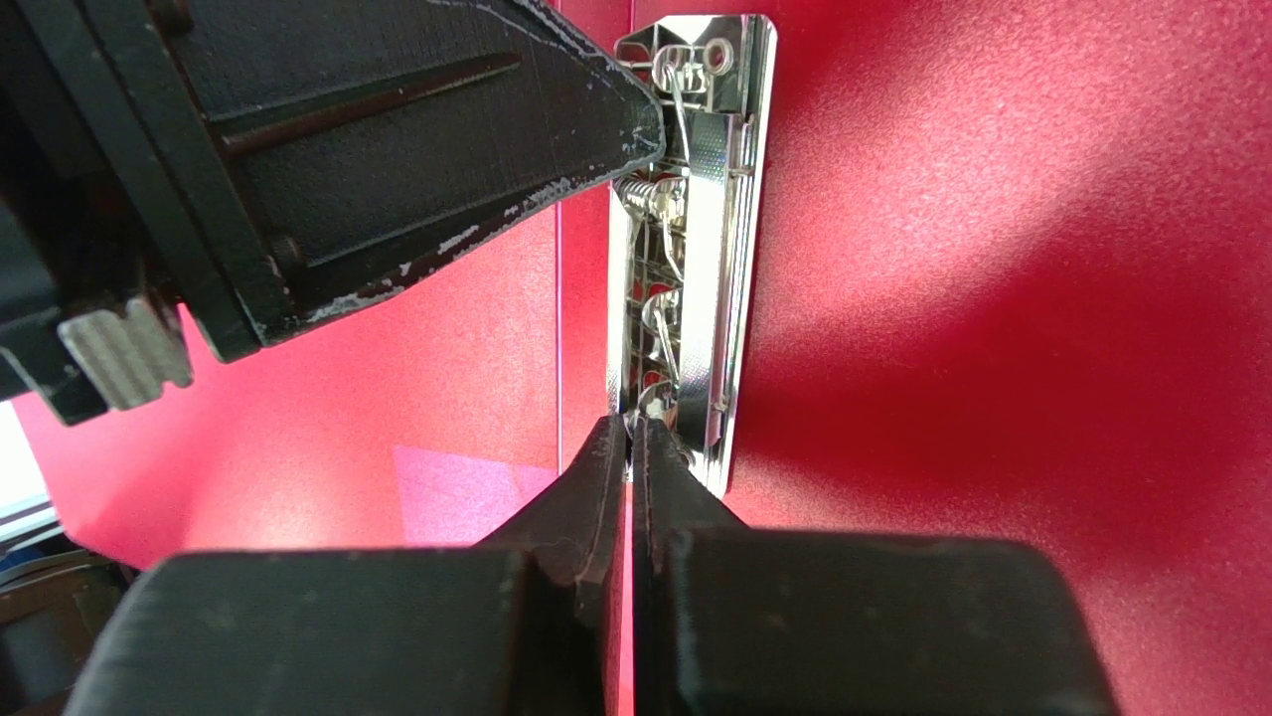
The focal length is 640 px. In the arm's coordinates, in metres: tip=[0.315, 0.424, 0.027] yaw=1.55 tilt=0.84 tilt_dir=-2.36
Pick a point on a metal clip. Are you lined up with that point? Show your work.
Metal clip: pixel (687, 202)
Spot straight below the gripper: (647, 417)
Error right in the picture ≈ 0.015 m
Error up in the picture ≈ 0.052 m
Picture right, in the arm's axes = (cos(yaw), sin(yaw)) = (cos(1.55), sin(1.55)) = (0.021, 1.000)
Picture up, in the arm's axes = (-sin(yaw), cos(yaw)) = (-1.000, 0.021)
Move = error right × picture right + error up × picture up = 0.015 × (0.021, 1.000) + 0.052 × (-1.000, 0.021) = (-0.052, 0.016) m
Target = tip + move = (0.315, 0.424) + (-0.052, 0.016) = (0.263, 0.440) m
Length of the move = √((-0.052)² + 0.016²) = 0.054 m
Lined up (within 0.02 m)? 0.054 ≥ 0.02, so no
